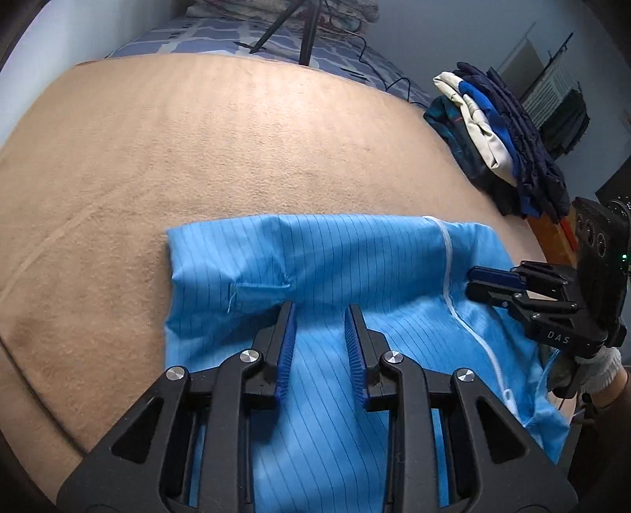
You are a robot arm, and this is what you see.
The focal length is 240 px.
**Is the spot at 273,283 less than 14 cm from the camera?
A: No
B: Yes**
B: Yes

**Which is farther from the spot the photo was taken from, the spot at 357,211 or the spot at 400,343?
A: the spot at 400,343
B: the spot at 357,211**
B: the spot at 357,211

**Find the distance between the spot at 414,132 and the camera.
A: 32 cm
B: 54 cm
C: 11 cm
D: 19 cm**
A: 32 cm

